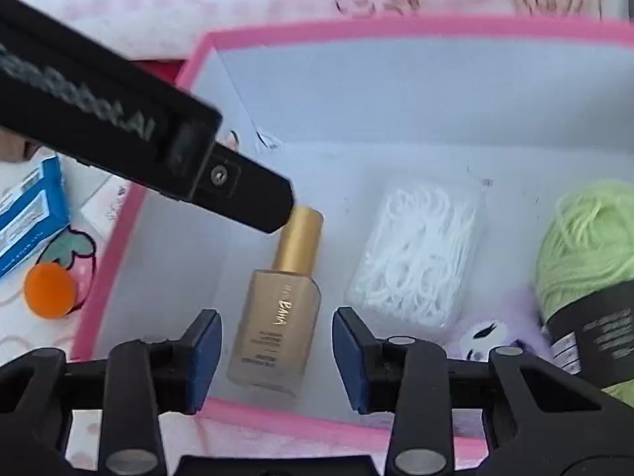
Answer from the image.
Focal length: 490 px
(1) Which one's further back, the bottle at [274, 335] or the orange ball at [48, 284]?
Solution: orange ball
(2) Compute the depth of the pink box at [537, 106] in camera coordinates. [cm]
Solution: 26.7
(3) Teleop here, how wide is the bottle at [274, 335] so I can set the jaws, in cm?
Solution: 3.9
